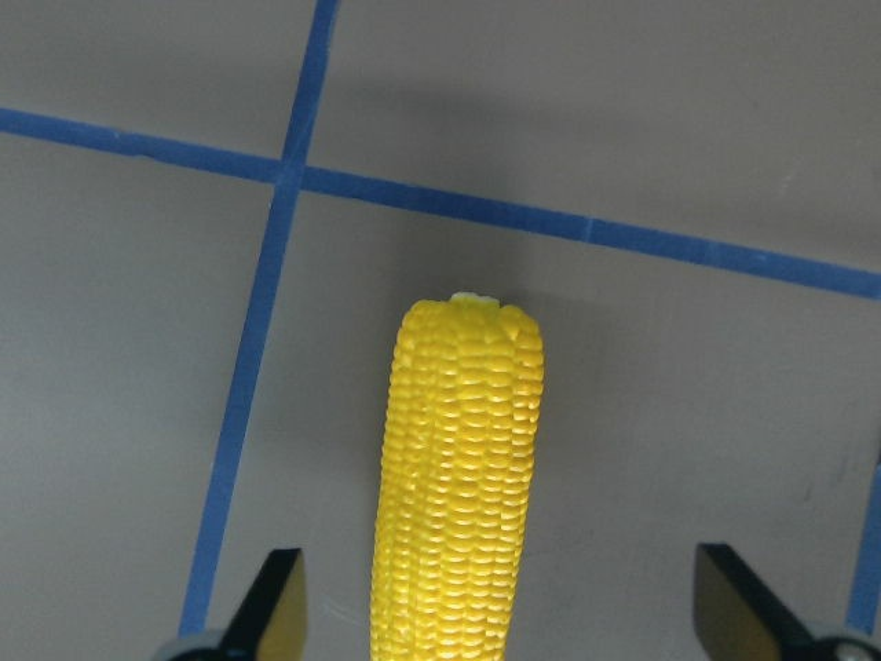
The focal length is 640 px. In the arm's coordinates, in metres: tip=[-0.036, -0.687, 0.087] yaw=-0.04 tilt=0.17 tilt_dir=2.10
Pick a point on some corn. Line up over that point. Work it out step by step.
Corn: pixel (470, 358)
Spot straight below the gripper: (495, 526)
Offset right in the picture ≈ -0.007 m
Offset up in the picture ≈ 0.051 m
Picture right, in the arm's axes = (cos(yaw), sin(yaw)) = (cos(-0.04), sin(-0.04)) = (0.999, -0.040)
Picture up, in the arm's axes = (-sin(yaw), cos(yaw)) = (0.040, 0.999)
Move = offset right × picture right + offset up × picture up = -0.007 × (0.999, -0.040) + 0.051 × (0.040, 0.999) = (-0.005, 0.051) m
Target = tip + move = (-0.036, -0.687) + (-0.005, 0.051) = (-0.041, -0.636) m
Length of the move = √((-0.005)² + 0.051²) = 0.051 m
Already lined up (within 0.02 m)? 0.051 ≥ 0.02, so no
